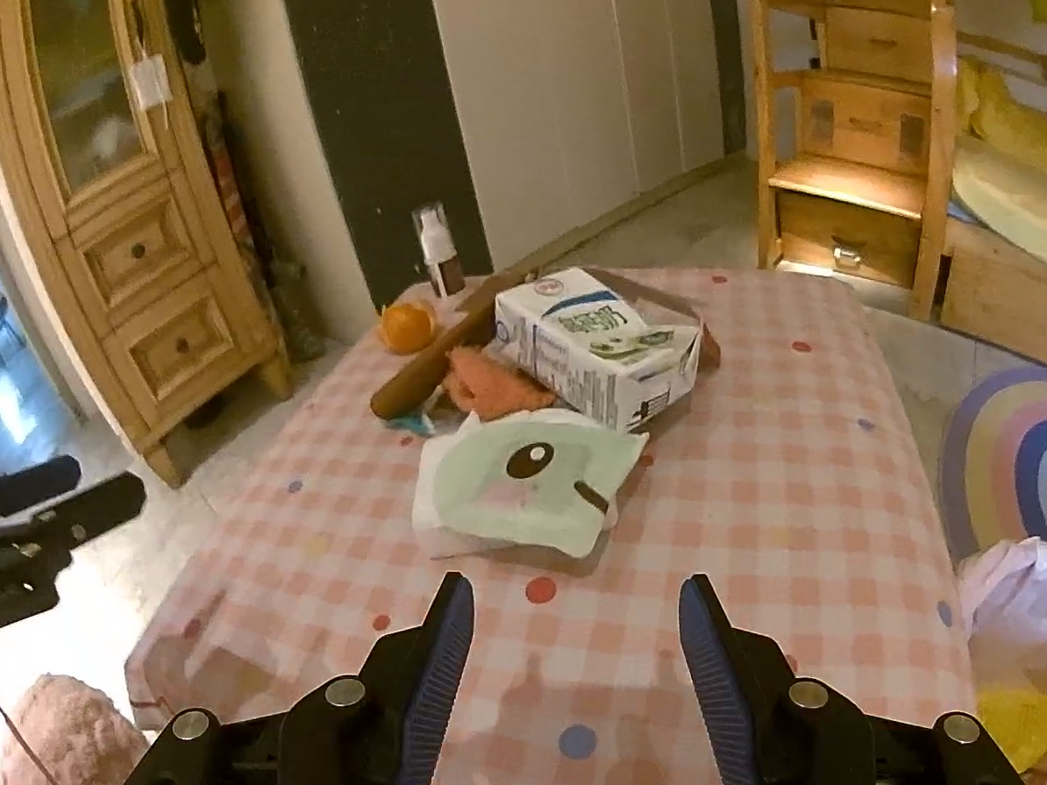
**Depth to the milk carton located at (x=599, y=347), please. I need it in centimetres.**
26.5 centimetres

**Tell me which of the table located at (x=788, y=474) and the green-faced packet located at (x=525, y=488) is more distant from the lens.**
the table

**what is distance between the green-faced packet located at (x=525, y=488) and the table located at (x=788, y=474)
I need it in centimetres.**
14.4 centimetres

